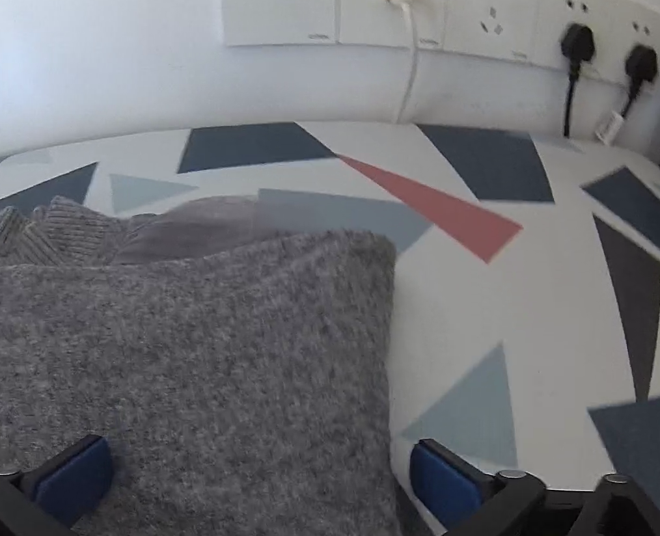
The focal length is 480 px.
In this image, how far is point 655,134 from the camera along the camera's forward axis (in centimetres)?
42.9

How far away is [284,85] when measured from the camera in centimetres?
36.5

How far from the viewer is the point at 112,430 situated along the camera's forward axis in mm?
137

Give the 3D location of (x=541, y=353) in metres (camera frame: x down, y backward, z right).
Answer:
(0.036, -0.206, 0.097)

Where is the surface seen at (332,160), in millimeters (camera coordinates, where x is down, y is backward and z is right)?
(-73, -327, 3)

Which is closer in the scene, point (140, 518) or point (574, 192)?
point (140, 518)

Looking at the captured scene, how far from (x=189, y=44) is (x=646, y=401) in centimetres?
36.7

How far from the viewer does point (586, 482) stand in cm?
15.7

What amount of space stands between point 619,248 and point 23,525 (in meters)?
0.333

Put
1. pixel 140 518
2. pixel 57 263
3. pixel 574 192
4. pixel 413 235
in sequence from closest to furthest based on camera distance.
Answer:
1. pixel 140 518
2. pixel 57 263
3. pixel 413 235
4. pixel 574 192

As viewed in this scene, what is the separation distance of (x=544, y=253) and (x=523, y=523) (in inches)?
8.55

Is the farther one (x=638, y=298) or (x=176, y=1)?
(x=176, y=1)

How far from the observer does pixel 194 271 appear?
19.8 cm

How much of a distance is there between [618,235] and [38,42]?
0.441 m

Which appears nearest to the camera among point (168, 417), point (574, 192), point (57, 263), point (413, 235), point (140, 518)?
point (140, 518)

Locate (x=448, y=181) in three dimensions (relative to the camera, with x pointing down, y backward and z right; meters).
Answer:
(-0.059, -0.318, 0.080)

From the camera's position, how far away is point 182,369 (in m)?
0.158

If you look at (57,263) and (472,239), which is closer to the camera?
(57,263)

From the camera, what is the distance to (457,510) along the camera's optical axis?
104 millimetres

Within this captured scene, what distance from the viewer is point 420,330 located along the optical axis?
211 millimetres

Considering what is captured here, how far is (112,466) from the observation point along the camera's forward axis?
4.96 inches

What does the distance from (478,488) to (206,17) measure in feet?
1.134

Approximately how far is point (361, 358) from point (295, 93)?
0.880 feet
